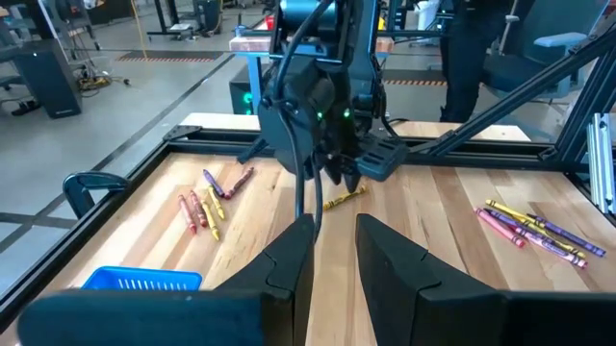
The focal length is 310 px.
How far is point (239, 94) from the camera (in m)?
2.053
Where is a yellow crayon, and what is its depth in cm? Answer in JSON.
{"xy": [345, 197], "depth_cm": 49.1}
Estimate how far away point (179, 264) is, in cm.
39.0
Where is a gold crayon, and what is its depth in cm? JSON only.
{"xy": [206, 207], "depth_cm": 47.5}
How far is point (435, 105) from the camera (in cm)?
291.8
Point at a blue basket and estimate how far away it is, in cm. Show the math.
Location: (112, 278)
Opposite edges: (90, 277), (201, 279)
Span in pixels = √((201 − 90)² + (279 − 277)²) = 111 px
Actual span ≈ 11.4 cm
Depth = focal length × actual span / span in pixels = 310 × 11.4 / 111 = 31.8 cm
